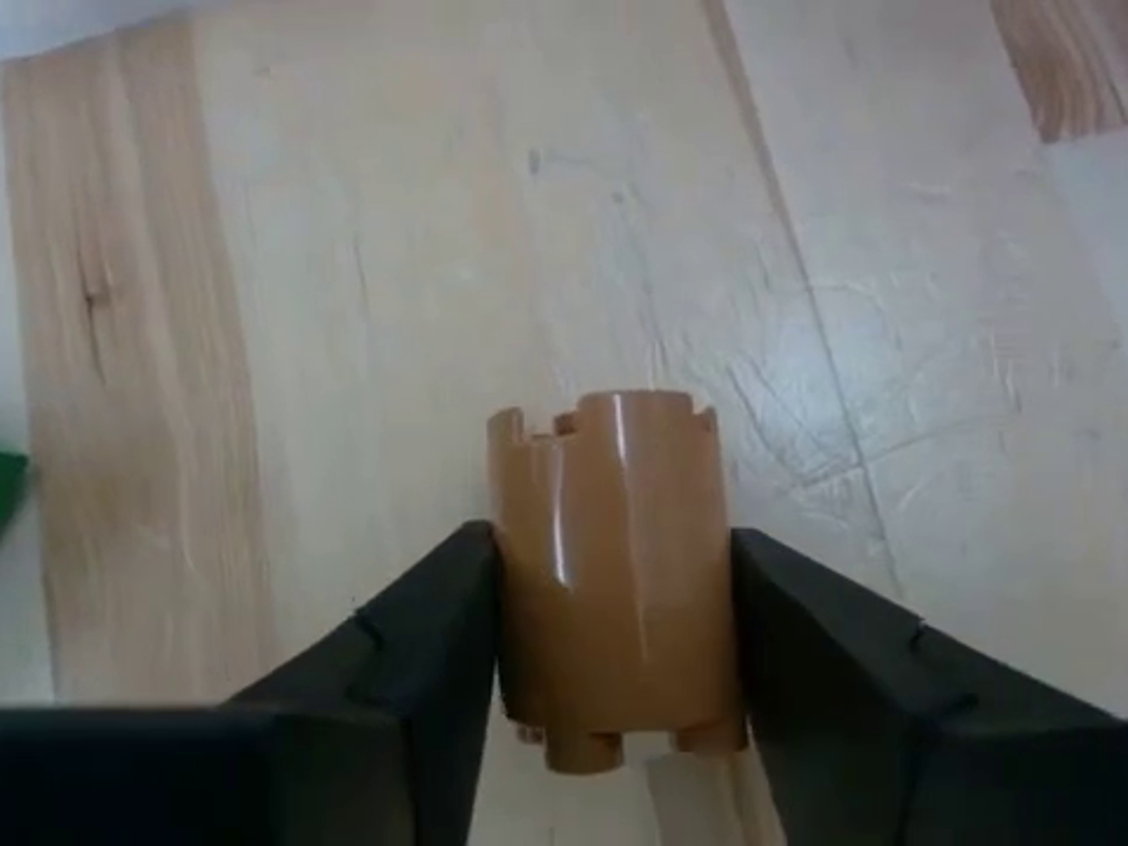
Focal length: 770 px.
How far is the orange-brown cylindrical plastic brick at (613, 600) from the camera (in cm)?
8.9
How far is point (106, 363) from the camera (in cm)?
13.1
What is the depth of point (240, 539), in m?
0.125
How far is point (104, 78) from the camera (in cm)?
14.1
